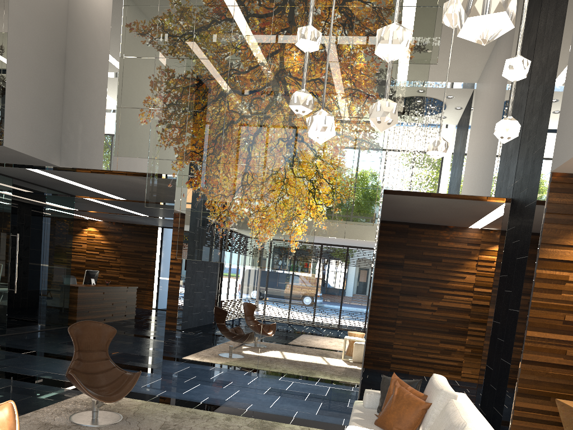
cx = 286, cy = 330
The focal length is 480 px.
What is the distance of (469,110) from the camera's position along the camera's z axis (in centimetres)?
584

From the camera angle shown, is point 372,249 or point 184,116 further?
point 372,249

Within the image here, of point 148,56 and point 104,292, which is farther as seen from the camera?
point 104,292

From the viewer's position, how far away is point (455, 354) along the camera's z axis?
8.95m

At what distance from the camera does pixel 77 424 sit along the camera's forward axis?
4.51 metres

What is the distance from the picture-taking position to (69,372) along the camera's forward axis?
4.29 meters

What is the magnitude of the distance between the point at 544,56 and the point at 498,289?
257 cm

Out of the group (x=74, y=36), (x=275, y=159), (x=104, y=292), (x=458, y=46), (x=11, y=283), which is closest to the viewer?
(x=275, y=159)

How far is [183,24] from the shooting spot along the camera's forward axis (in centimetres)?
549

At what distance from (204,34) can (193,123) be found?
974mm

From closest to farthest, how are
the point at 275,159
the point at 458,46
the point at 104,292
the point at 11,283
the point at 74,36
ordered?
1. the point at 275,159
2. the point at 458,46
3. the point at 74,36
4. the point at 11,283
5. the point at 104,292

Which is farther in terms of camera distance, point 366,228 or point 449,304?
point 449,304

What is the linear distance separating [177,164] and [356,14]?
2520mm

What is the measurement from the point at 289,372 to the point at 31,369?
3448 mm

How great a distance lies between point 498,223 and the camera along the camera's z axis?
7.90 meters

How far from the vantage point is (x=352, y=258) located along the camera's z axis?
6.27 metres

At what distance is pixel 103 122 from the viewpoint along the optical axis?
22.2 feet

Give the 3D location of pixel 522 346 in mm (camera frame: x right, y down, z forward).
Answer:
(2299, 149, 4692)

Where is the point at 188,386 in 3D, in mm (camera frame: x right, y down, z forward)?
(-1305, 739, 6413)

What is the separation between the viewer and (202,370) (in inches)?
268

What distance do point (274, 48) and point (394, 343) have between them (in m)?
5.52

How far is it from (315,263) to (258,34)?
2.69m

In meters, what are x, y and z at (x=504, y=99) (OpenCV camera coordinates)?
(2.60, -2.76, 5.76)
